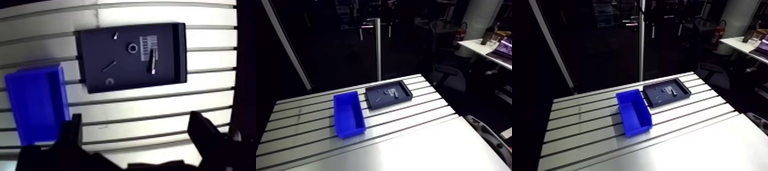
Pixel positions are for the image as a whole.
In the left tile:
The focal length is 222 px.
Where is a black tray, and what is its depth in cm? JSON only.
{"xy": [95, 51], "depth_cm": 43.6}
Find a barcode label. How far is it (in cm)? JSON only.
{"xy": [145, 41], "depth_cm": 43.3}
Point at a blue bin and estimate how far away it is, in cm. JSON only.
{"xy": [36, 103], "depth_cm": 47.1}
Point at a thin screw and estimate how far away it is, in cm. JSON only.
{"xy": [109, 66], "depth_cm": 44.3}
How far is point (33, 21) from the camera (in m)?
0.419
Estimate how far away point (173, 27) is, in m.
0.421
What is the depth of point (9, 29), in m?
0.422
